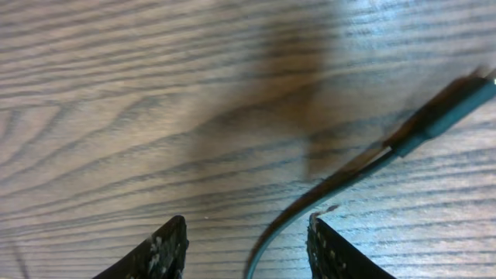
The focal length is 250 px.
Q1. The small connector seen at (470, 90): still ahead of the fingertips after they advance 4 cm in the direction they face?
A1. no

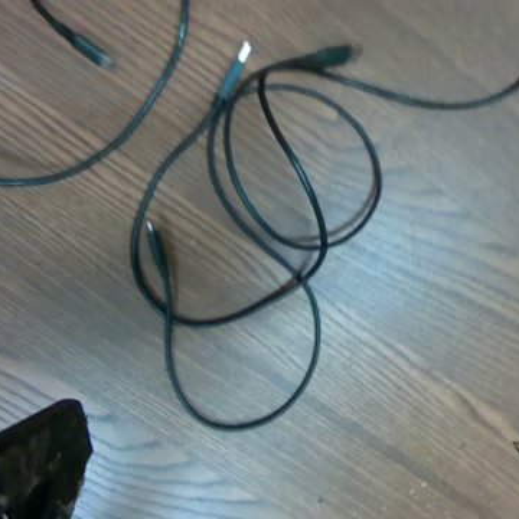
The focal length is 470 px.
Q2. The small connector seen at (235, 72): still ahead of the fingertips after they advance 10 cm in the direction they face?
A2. yes

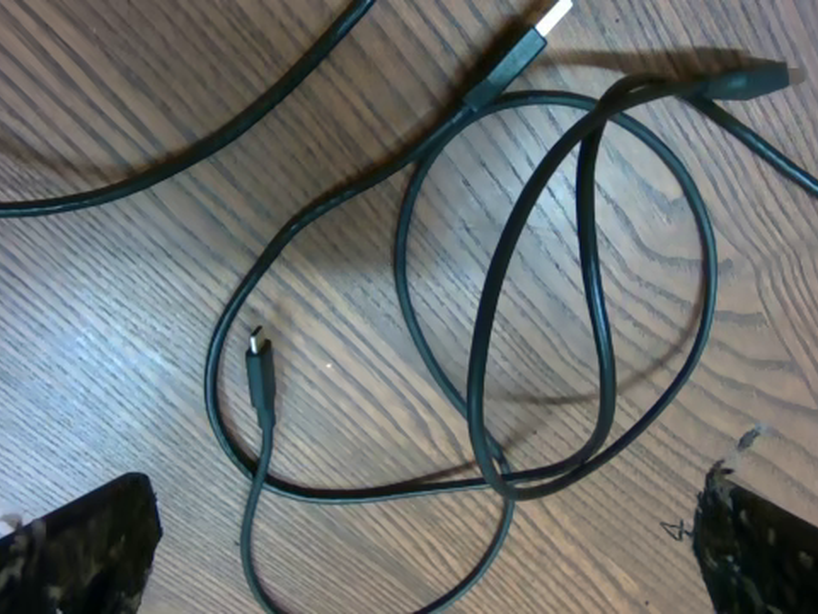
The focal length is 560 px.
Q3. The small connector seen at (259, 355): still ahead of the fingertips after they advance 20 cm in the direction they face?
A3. no

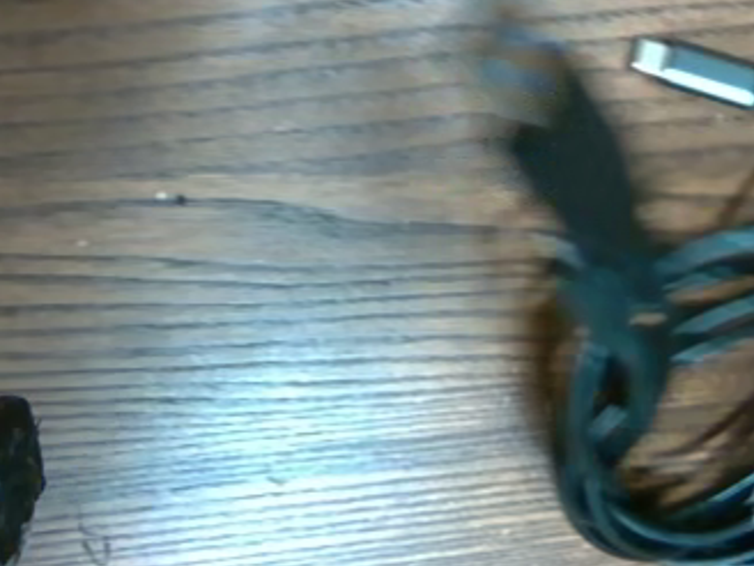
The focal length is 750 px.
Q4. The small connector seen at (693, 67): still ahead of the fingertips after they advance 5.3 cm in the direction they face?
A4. yes

